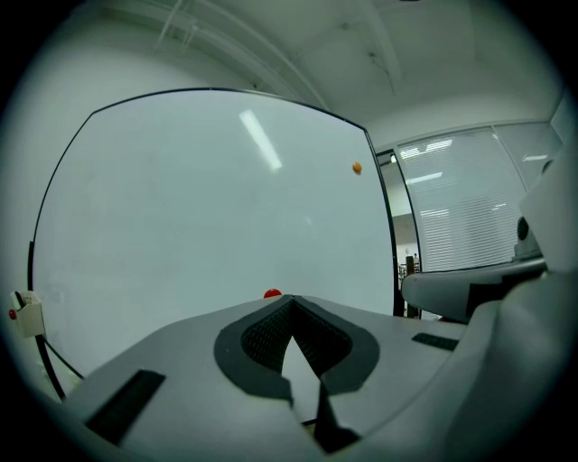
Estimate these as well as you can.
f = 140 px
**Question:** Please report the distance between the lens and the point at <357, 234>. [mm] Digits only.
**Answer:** 280

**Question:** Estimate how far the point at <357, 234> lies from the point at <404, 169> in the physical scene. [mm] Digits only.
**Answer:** 1416

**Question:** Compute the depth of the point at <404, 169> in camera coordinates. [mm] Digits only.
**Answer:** 1070

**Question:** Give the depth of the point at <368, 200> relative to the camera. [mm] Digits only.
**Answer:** 316

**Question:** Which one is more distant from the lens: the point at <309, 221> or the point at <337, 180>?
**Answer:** point at <337, 180>

